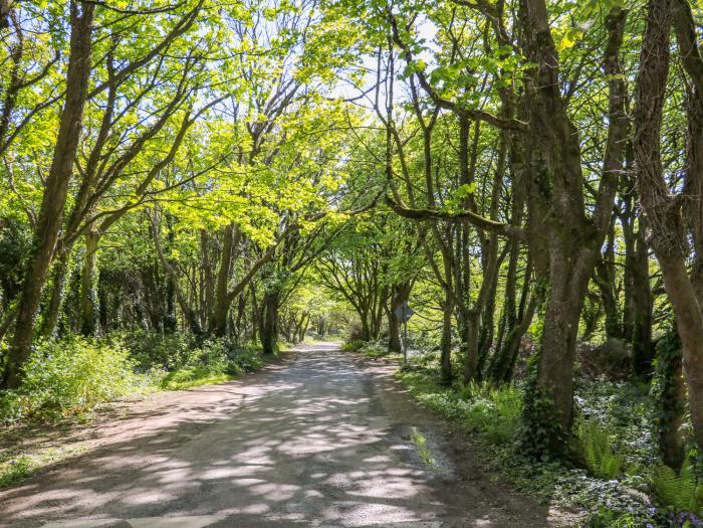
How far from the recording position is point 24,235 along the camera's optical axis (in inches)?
764

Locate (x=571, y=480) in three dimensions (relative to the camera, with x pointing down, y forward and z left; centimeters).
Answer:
(249, 548, -255)

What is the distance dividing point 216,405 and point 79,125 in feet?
22.0

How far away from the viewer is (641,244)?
1308 centimetres

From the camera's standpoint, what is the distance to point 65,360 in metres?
9.45

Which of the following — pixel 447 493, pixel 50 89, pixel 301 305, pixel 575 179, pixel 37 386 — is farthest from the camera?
pixel 301 305

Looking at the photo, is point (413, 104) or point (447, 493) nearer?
point (447, 493)

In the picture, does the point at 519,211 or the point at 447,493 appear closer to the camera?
the point at 447,493

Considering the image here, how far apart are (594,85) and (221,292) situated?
51.0 ft

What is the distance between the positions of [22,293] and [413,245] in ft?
60.2

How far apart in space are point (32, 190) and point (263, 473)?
11.8 metres

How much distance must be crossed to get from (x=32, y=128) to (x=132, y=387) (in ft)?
21.2

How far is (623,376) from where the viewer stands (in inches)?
506

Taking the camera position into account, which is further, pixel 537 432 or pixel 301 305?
pixel 301 305

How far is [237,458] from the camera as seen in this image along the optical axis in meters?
6.66

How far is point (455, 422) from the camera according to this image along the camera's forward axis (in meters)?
9.22

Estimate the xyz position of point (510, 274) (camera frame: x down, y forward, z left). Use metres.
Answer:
(0.28, 13.27, -4.45)

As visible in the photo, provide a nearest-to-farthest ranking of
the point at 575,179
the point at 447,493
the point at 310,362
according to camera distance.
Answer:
the point at 447,493 < the point at 575,179 < the point at 310,362

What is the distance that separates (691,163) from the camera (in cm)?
427

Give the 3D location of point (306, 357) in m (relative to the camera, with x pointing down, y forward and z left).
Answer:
(6.50, 33.06, 3.11)

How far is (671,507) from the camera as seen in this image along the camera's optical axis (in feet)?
13.7

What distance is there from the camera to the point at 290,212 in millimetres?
25781

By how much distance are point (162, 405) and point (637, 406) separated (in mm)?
9862
